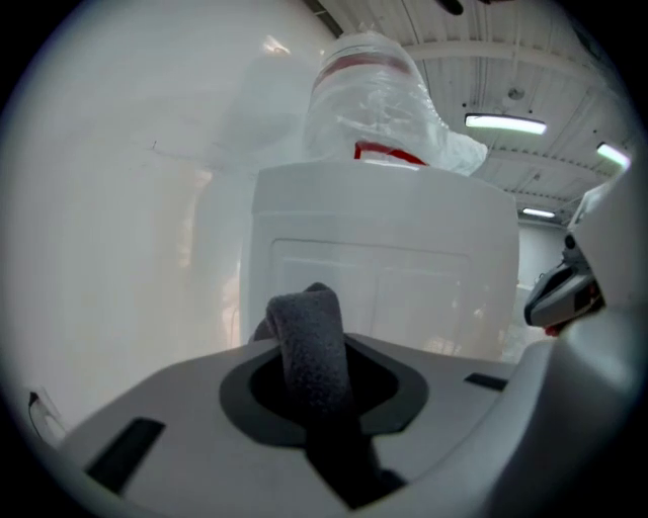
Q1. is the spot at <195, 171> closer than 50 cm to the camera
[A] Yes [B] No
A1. [A]

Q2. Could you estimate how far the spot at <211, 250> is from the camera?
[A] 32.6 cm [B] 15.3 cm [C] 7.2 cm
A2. [A]

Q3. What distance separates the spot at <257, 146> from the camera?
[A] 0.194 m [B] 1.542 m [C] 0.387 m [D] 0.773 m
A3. [C]

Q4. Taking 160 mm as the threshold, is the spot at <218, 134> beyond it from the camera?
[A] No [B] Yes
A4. [B]

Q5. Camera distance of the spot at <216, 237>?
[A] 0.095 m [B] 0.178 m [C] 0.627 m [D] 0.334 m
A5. [D]

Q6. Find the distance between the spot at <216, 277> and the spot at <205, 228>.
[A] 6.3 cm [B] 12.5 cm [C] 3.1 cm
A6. [B]

